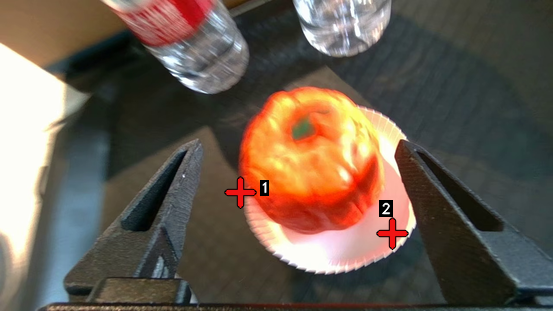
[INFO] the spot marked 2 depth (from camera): 13.8cm
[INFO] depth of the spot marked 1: 19.8cm
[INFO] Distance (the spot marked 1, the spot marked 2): 10.3cm
